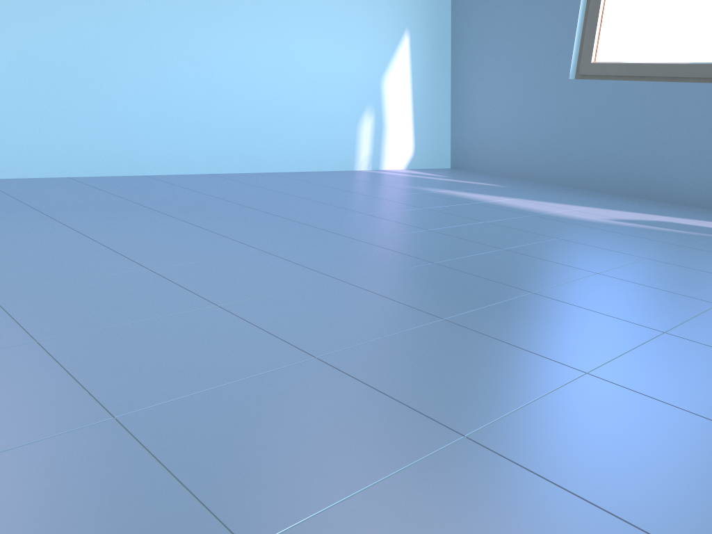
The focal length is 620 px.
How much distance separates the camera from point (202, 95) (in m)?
3.47

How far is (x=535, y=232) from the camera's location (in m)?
2.56

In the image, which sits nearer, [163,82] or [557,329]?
[557,329]

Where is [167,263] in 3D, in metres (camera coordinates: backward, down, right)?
(-1.73, -0.01, -0.53)

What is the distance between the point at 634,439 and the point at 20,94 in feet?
9.79

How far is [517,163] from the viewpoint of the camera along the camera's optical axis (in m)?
4.52

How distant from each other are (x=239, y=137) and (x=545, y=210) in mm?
1810

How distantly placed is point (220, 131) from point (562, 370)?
2848 millimetres

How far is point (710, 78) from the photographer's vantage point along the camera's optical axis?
3609 mm

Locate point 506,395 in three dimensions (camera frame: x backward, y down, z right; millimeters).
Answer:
(-1075, 225, 262)

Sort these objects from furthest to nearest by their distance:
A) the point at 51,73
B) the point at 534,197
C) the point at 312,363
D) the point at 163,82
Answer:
the point at 534,197, the point at 163,82, the point at 51,73, the point at 312,363

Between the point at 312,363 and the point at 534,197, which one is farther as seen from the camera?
the point at 534,197

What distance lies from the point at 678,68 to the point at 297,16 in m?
2.32

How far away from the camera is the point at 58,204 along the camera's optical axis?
242 centimetres

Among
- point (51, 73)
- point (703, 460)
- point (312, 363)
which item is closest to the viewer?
point (703, 460)

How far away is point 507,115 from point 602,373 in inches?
143

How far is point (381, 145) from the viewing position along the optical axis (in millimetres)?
4424

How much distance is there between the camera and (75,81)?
3027mm

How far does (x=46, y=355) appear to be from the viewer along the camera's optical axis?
1.10 m

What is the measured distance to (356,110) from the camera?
13.8 feet

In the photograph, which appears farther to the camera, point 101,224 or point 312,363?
point 101,224

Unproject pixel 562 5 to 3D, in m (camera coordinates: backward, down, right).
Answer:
(-4.12, -1.74, 1.38)

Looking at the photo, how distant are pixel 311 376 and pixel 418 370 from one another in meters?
0.21
